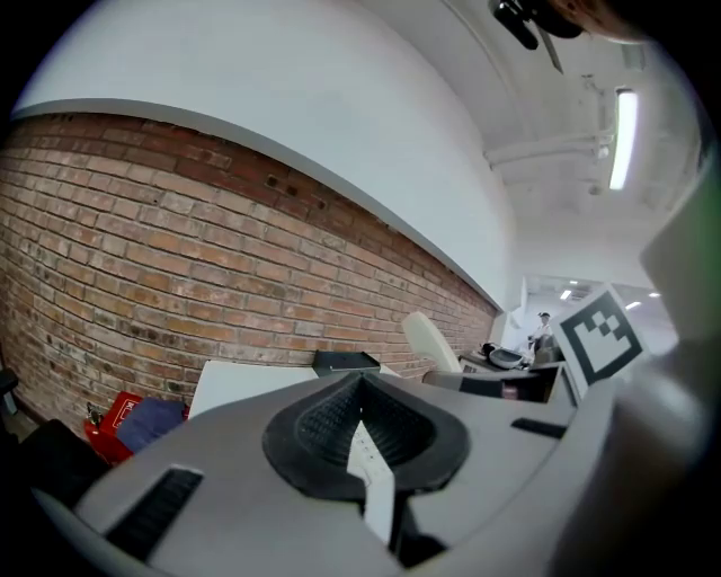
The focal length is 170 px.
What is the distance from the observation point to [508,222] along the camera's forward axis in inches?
76.36

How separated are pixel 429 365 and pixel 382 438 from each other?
133.2 centimetres

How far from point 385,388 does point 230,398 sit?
47.0cm

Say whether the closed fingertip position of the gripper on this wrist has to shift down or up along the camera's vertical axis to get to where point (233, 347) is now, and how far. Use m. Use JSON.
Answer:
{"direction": "down", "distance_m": 0.144}

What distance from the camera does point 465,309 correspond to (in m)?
1.47

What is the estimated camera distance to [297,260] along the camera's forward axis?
0.57 metres

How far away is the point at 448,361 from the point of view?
0.504 ft

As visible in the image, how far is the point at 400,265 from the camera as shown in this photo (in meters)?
0.87

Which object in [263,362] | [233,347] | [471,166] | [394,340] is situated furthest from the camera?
[471,166]

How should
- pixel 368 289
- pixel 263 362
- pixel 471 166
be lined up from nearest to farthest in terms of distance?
pixel 263 362 < pixel 368 289 < pixel 471 166

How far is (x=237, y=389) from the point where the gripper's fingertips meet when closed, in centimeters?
48.5

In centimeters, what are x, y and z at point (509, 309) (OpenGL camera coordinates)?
(243.8, -34.5, -226.1)

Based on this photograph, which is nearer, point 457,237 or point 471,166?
point 457,237

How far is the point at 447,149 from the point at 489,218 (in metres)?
0.87

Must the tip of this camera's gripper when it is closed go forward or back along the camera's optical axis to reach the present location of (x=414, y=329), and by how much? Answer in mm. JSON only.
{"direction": "forward", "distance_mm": 90}

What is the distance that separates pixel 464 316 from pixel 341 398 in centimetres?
172.5

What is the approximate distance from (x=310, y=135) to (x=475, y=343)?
8.001 ft

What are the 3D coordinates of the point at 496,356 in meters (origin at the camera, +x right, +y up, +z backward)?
(1.416, -0.718, -1.438)

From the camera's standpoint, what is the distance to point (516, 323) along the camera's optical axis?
2.79 meters

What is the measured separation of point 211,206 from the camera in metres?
0.39

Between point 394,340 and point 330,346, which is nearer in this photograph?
point 330,346

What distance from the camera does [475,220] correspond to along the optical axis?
3.678ft

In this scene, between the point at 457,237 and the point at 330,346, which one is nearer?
the point at 330,346

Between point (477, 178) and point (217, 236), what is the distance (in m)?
1.77

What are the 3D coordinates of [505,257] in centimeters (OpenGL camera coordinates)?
(191.8, 41.2, -185.1)

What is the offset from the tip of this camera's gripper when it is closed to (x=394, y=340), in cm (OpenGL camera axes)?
(18.0, -24.0, -80.4)

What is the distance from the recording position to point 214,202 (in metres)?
0.39
